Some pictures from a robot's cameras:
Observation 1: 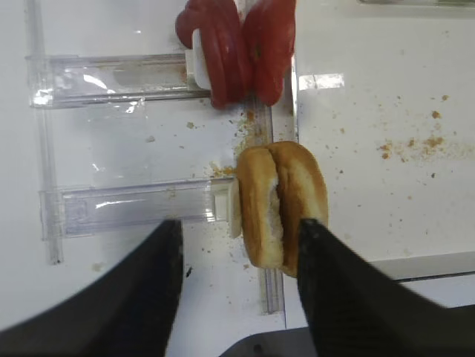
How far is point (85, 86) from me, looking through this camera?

about 28.7 cm

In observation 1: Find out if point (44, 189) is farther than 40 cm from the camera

no

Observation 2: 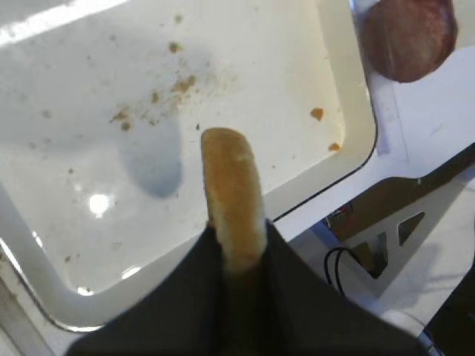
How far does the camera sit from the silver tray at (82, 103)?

about 21.2 cm

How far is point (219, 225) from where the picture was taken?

about 9.7 cm

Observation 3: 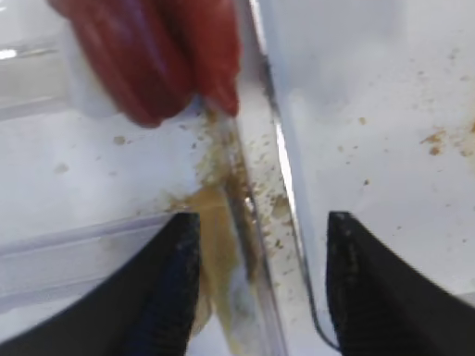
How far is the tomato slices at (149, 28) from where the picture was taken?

about 17.1 cm

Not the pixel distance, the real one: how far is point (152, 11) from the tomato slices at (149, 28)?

about 0.8 cm

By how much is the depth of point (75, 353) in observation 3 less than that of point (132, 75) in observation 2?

15.9 cm

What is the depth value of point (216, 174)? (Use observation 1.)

about 30.0 cm

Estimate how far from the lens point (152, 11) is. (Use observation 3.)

about 17.4 cm

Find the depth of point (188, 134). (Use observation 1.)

about 29.7 cm

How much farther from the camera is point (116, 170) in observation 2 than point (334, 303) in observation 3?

11.7 cm

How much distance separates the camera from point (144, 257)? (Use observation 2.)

about 24.4 cm

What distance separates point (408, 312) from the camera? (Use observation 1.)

about 6.6 cm

